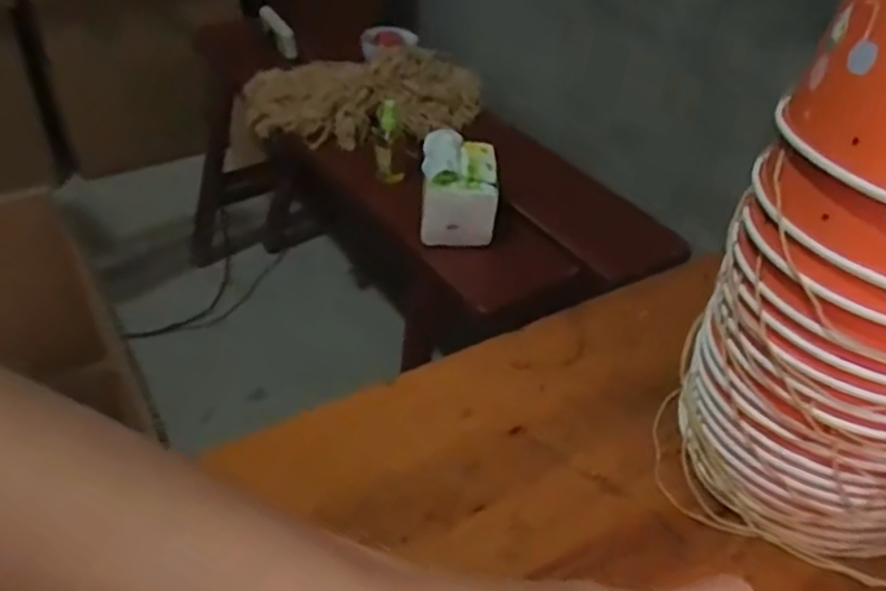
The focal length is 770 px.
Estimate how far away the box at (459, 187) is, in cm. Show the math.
Edge pixels: (453, 129), (450, 247)
Actual span ~ 15.7 cm
Apparent span = sqrt((453 - 450)**2 + (247 - 129)**2) = 118 px
Distance = focal length * actual span / apparent span = 770 * 15.7 / 118 = 102.4 cm
